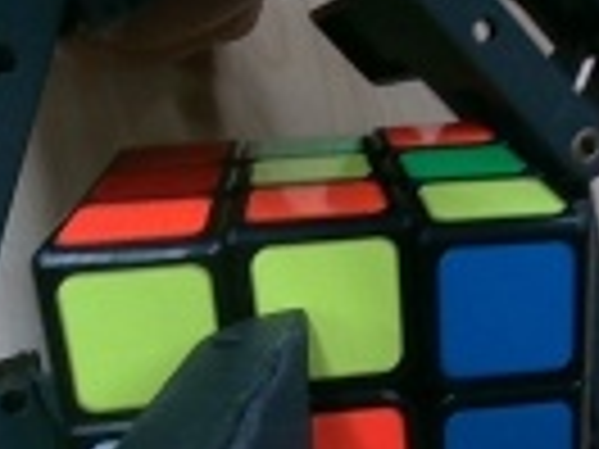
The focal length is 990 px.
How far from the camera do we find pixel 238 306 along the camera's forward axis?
0.321 ft

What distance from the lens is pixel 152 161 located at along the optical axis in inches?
5.75

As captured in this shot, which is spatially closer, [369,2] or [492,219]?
[492,219]

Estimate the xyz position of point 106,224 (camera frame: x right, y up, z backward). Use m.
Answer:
(-0.019, 0.000, -0.106)

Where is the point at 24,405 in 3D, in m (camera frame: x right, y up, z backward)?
(-0.031, -0.021, -0.120)

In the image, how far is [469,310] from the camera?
116 millimetres

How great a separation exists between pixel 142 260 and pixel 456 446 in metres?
0.046

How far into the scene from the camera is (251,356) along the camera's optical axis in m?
0.088

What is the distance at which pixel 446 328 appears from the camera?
11.6 cm

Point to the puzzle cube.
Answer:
[324,387]

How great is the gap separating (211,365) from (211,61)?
0.153 m

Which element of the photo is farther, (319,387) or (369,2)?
(369,2)

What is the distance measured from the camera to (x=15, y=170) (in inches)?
4.87

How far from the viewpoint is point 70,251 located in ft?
0.346

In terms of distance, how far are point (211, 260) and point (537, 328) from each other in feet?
0.138

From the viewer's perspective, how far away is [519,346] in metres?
0.116
